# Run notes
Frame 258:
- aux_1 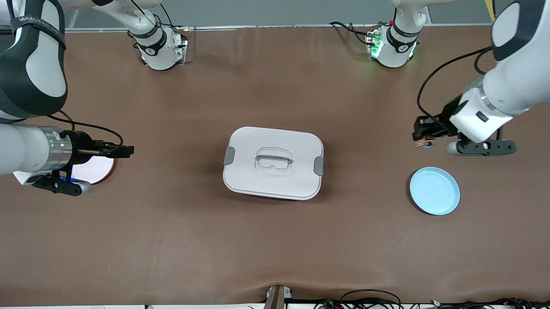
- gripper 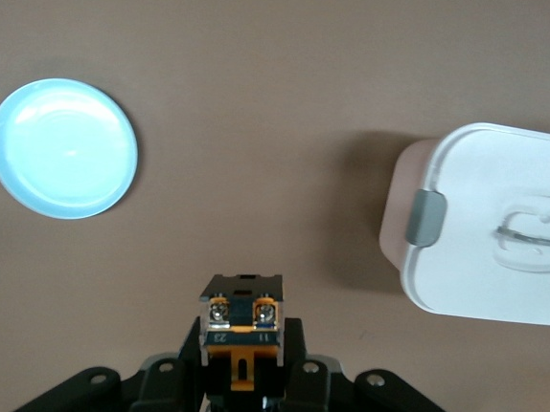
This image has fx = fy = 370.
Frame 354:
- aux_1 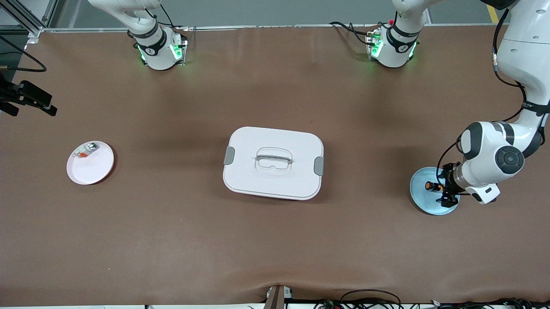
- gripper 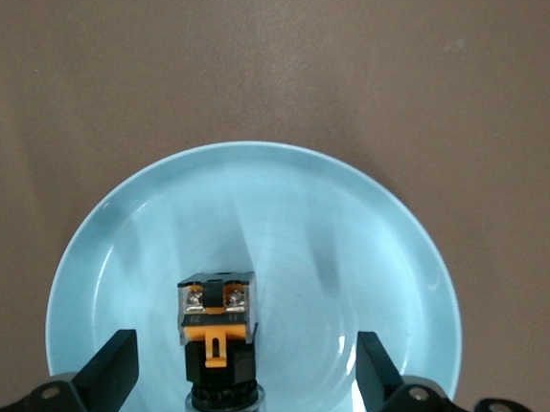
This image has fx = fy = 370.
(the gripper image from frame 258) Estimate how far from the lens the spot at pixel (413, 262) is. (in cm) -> Approximately 44.1 centimeters
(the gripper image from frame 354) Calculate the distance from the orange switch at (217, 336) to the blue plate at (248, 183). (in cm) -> Approximately 6.8 centimeters
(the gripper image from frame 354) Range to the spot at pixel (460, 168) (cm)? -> Approximately 17.5 centimeters
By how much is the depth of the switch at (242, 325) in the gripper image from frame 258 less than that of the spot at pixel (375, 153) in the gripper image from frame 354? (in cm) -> 4.8 centimeters
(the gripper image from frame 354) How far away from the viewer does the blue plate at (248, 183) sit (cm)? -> Approximately 17.2 centimeters
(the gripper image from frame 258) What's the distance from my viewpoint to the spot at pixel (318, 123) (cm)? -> Approximately 54.4 centimeters
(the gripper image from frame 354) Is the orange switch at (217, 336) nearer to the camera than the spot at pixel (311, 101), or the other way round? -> The orange switch at (217, 336)
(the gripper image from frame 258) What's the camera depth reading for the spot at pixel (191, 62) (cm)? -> Approximately 50.5 centimeters
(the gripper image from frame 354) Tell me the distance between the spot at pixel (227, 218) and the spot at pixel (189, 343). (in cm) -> Approximately 5.8 centimeters
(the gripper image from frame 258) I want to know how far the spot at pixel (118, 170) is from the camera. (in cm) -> Approximately 51.4 centimeters
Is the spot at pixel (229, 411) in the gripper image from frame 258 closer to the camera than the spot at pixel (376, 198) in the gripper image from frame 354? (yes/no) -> Yes
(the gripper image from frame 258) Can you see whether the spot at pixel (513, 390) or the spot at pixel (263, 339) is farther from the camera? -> The spot at pixel (513, 390)
